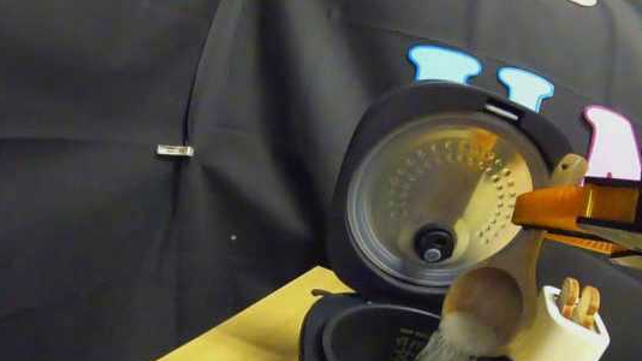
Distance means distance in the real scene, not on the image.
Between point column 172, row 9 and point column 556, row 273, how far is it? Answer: 42.9 inches
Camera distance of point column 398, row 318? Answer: 14.5 inches
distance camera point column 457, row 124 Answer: 12.6 inches
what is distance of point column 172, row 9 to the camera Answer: 31.2 inches
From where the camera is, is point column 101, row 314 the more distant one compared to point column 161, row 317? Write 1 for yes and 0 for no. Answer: 0
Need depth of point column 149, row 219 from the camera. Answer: 33.9 inches
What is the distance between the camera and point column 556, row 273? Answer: 28.2 inches
